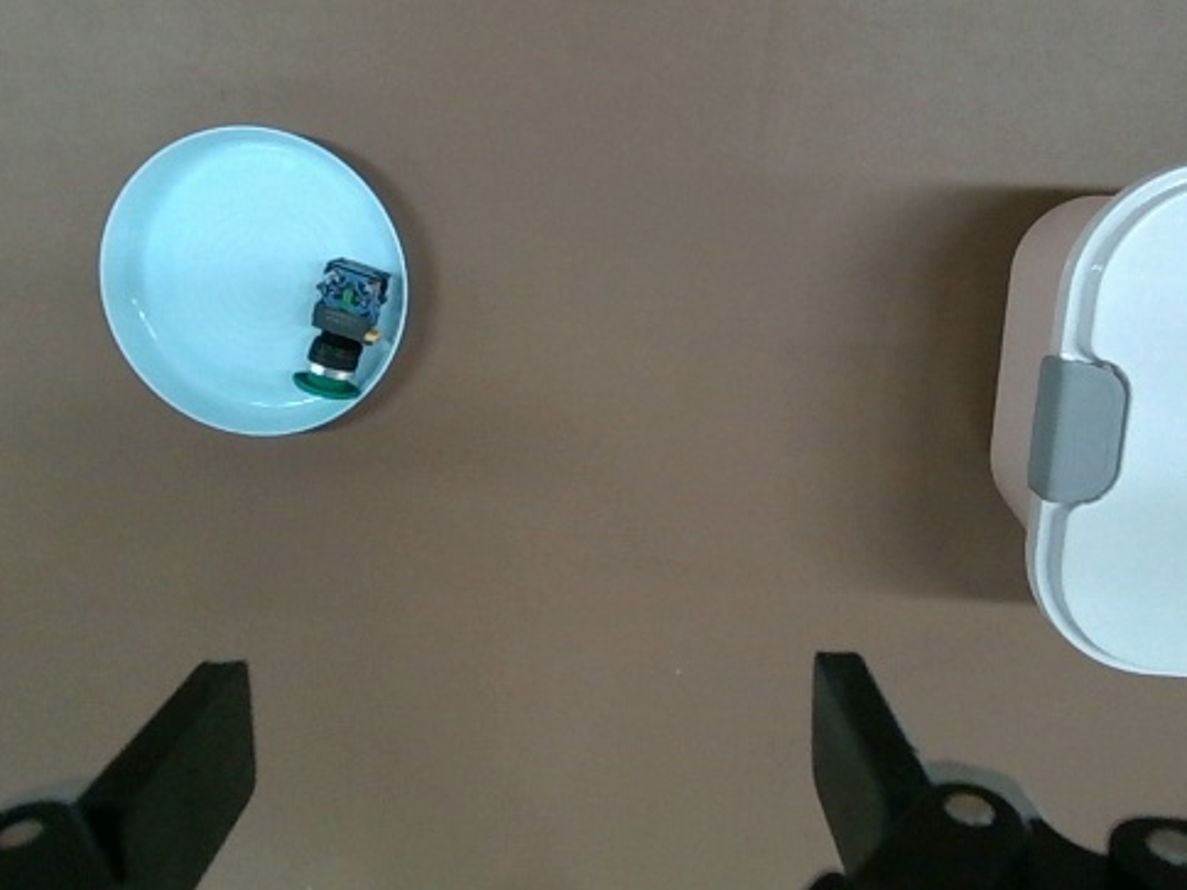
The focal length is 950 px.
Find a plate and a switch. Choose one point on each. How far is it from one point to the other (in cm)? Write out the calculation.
Plate: pixel (202, 241), depth ≈ 57.4 cm
Switch: pixel (349, 327), depth ≈ 54.7 cm
Difference in the image plane ≈ 11.0 cm
Depth difference = 57.4 − 54.7 = 2.7 cm
Distance = √(difference in the image plane² + depth difference²) = √(11.0² + 2.7²) = 11.3 cm
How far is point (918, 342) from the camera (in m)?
0.566
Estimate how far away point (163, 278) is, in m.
0.580
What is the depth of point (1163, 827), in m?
0.096
